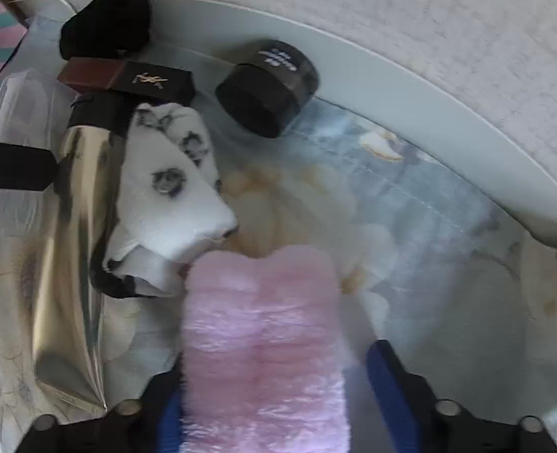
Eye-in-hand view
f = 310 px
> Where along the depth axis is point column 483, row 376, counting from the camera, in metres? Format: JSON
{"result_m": 0.112}
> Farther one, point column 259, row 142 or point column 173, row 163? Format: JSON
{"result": "point column 259, row 142"}
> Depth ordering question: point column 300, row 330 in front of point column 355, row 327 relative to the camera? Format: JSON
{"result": true}
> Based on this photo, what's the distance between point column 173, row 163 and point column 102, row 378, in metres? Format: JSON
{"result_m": 0.113}
